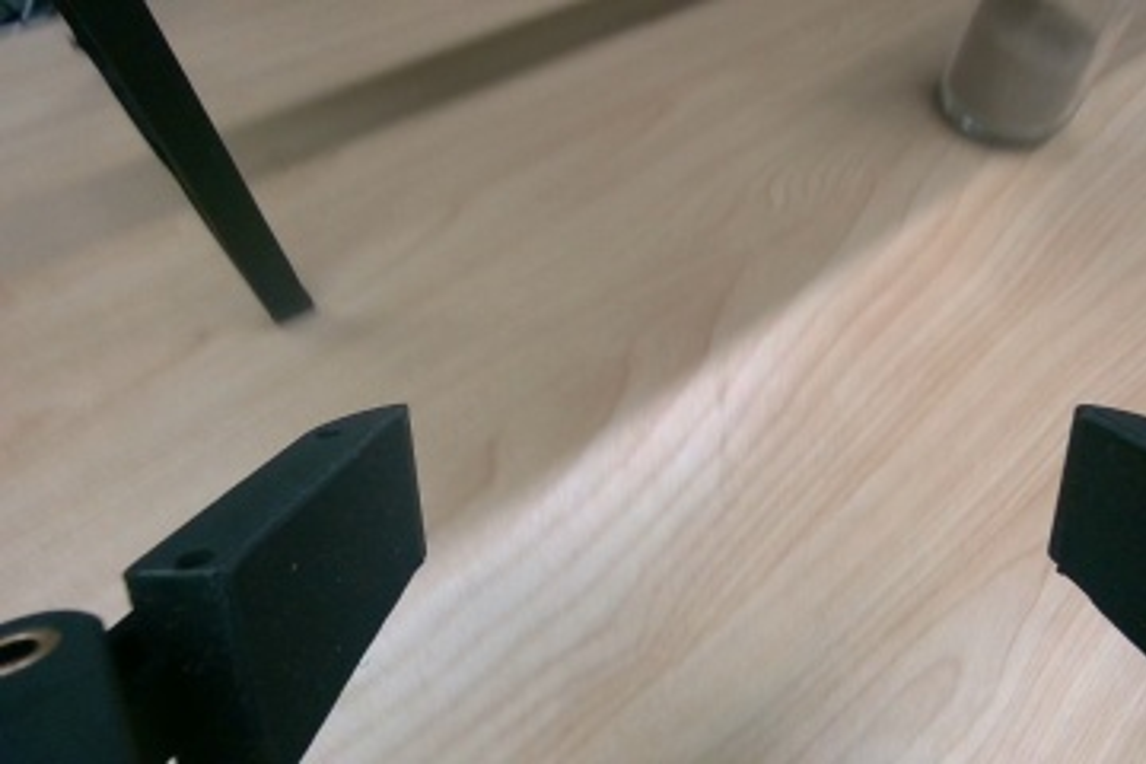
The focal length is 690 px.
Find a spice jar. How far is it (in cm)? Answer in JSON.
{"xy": [1029, 55], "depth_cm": 27.8}
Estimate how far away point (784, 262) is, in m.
0.26
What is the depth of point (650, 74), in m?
0.34
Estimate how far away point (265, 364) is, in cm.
22.4
